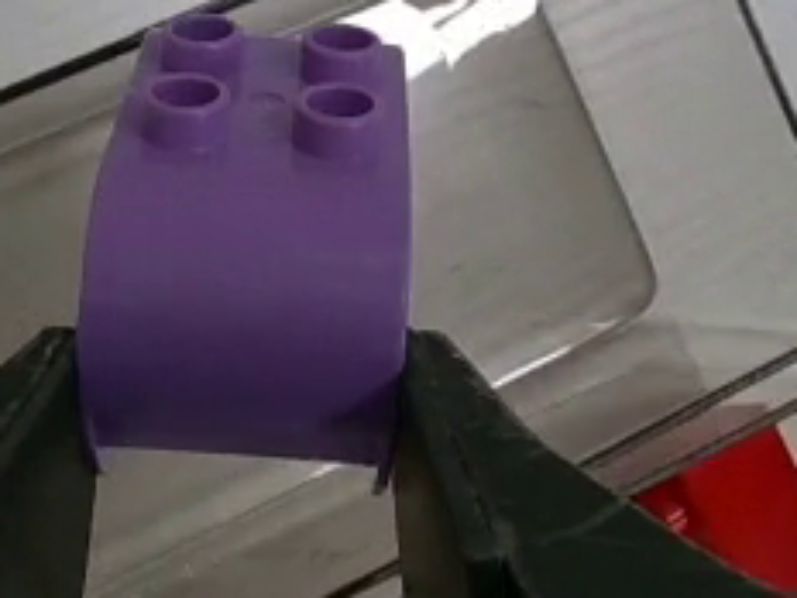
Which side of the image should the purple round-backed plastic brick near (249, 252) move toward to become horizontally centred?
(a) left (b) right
b
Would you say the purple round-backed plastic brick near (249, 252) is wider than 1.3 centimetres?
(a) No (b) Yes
b
